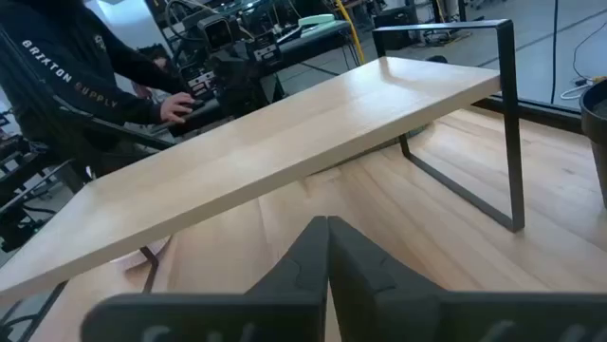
quick q: the spot at (167, 231) under 4 inches from the cam?
no
quick q: the spot at (596, 240) under 5.5 inches from the cam?
no
quick q: the spot at (288, 271) under 4 inches from the cam?
yes
quick q: the spot at (45, 315) under 7 inches from the cam?
no
